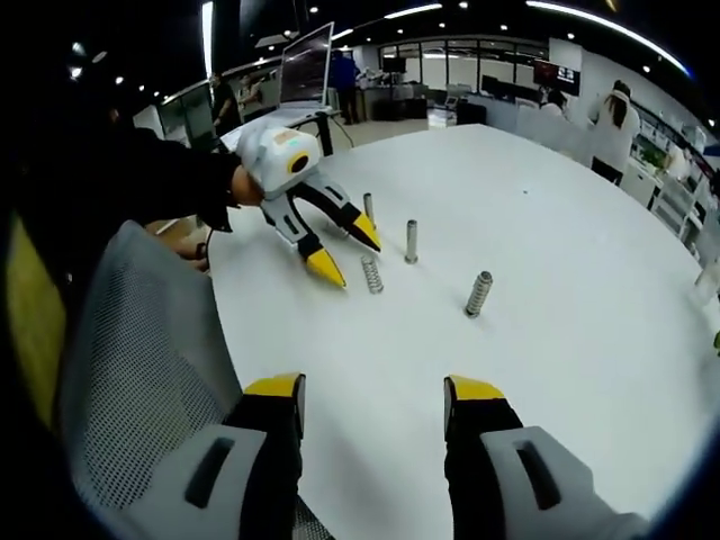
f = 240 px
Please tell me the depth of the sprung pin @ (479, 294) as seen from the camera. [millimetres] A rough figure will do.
210 millimetres

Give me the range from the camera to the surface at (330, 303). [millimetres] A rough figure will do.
265 millimetres

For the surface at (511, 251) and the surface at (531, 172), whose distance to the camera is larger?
The surface at (531, 172)

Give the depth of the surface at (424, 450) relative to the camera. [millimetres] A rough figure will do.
151 millimetres

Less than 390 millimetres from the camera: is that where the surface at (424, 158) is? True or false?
False

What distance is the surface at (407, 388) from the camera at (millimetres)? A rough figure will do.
191 millimetres

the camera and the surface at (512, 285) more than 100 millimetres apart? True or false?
True

